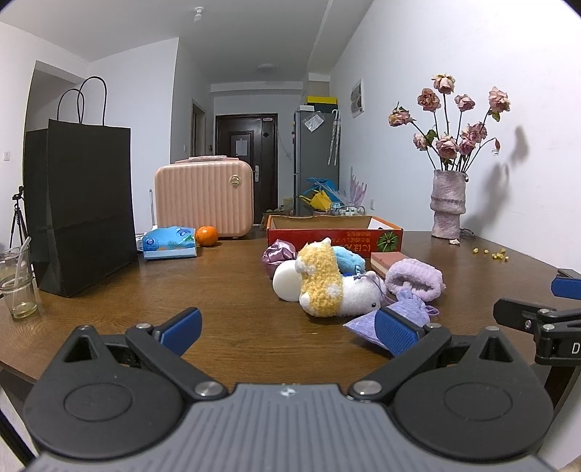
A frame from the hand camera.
Input: To crop this photo so the white ball is cut out but the blue tissue pack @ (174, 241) stays in, which side should be trimmed: left or right?
[1] left [2] right
Output: [2] right
Input: If the blue tissue pack and the white ball swapped places, would the blue tissue pack look bigger to the camera afterward?
[1] no [2] yes
Output: [2] yes
Input: Of the two sideways gaps around the blue tissue pack, is the gap to the left border the smaller one?
[1] yes [2] no
Output: [1] yes
